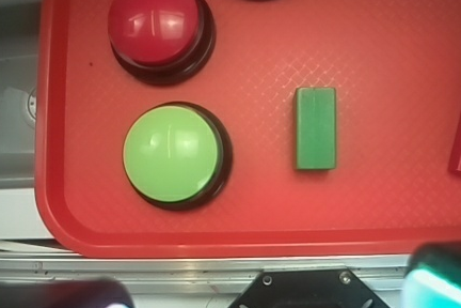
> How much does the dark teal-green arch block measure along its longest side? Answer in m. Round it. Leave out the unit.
0.06
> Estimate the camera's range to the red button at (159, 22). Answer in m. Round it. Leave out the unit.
0.25
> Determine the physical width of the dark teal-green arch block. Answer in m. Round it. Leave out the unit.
0.03
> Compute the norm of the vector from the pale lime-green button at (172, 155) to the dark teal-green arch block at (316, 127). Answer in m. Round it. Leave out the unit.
0.11
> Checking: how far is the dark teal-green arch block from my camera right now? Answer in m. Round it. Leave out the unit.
0.26
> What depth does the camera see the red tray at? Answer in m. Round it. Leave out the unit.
0.29
